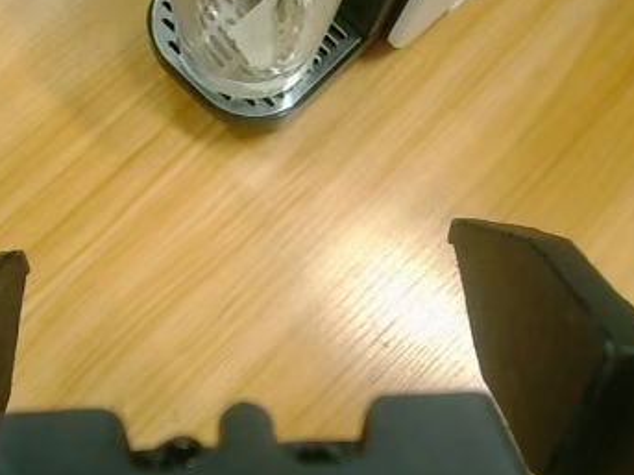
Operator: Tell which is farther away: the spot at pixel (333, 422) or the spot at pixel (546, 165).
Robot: The spot at pixel (546, 165)
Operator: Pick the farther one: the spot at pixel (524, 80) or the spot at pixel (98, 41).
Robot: The spot at pixel (524, 80)
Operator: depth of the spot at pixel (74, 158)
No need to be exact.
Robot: 251 mm
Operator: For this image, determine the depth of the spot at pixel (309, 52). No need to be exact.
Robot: 240 mm
